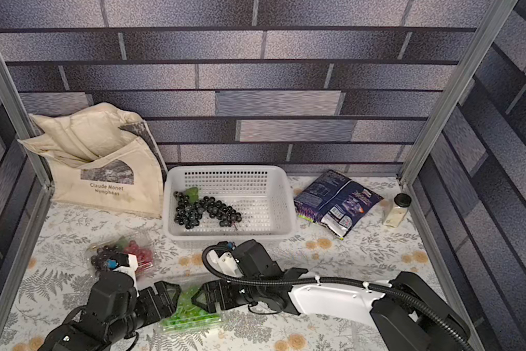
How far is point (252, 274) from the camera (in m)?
0.75
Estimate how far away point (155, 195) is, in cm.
110.5
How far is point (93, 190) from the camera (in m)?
1.14
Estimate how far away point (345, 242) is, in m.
1.07
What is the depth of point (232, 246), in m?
0.84
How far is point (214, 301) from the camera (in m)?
0.81
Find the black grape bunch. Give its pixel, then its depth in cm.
(189, 206), 104.7 cm
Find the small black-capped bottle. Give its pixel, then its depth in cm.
(401, 202), 104.3 cm
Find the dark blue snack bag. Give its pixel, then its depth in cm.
(342, 204), 110.7 cm
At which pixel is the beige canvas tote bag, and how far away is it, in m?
(119, 169), 1.083 m
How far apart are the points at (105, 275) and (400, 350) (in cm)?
44.4
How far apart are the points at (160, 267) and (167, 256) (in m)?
0.04
